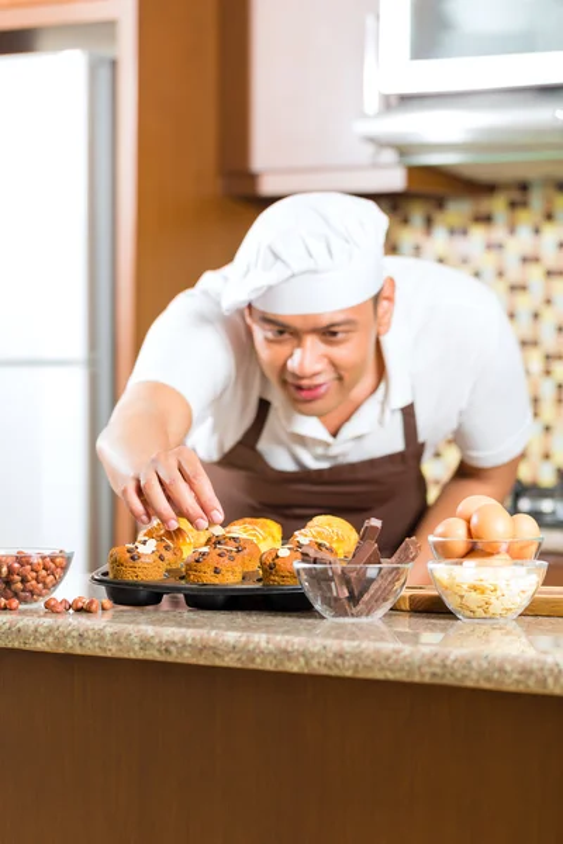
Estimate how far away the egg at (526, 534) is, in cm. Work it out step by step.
Edge pixels: (526, 514), (522, 560)
True size ≈ 5.1 cm
Size in the image = √((526 - 522)² + (560 - 514)²) = 46 px
Focal length ≈ 1800 px
Distance from the camera = focal length · true size / size in the image = 1800 · 5.1 / 46 = 199.6 cm
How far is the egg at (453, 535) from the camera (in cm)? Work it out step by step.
Edge pixels: (452, 516), (452, 559)
True size ≈ 4.7 cm
Size in the image = 559 - 516 = 43 px
Distance from the camera = focal length · true size / size in the image = 1800 · 4.7 / 43 = 196.7 cm
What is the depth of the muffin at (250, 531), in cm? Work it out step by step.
Edge pixels: (232, 522), (280, 547)
True size ≈ 6.5 cm
Size in the image = √((280 - 232)² + (547 - 522)²) = 54 px
Distance from the camera = focal length · true size / size in the image = 1800 · 6.5 / 54 = 216.7 cm
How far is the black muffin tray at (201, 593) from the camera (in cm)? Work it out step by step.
Edge pixels: (92, 582), (310, 604)
True size ≈ 24.4 cm
Size in the image = √((310 - 92)² + (604 - 582)²) = 219 px
Distance from the camera = focal length · true size / size in the image = 1800 · 24.4 / 219 = 200.5 cm
